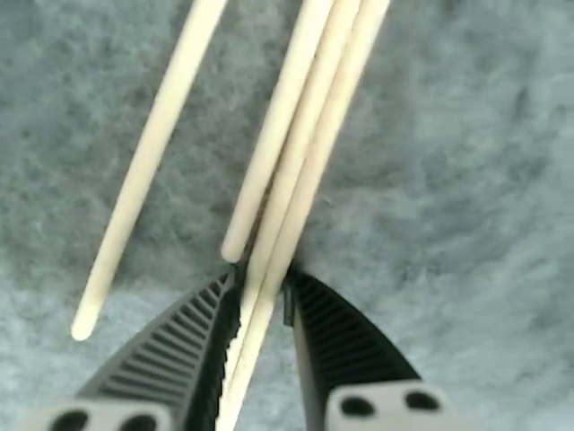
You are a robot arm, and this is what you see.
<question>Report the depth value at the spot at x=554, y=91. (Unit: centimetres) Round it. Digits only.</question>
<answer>11</answer>
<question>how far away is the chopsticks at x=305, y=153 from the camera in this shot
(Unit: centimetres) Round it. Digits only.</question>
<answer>11</answer>
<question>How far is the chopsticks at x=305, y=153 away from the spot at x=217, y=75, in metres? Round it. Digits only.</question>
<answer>0.03</answer>
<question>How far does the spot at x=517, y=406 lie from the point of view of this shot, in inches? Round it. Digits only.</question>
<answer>6</answer>
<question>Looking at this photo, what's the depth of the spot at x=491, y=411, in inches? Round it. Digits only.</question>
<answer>6</answer>
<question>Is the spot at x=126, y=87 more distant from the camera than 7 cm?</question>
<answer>yes</answer>
